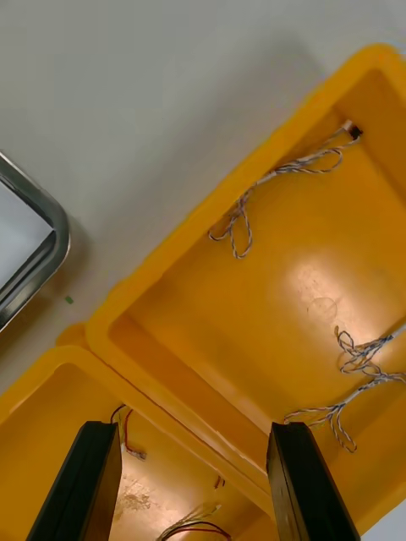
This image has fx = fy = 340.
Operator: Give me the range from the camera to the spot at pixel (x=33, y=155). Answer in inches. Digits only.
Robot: 10.8
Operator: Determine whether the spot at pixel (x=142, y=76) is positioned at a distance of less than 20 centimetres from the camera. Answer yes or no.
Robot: no
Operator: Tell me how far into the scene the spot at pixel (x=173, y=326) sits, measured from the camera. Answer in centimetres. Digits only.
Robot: 32.3
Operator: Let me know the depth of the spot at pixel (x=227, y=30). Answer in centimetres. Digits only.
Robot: 27.2
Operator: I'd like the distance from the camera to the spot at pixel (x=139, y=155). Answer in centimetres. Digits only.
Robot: 28.6
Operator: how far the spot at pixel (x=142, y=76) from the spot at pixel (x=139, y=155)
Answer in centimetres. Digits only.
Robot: 6.3
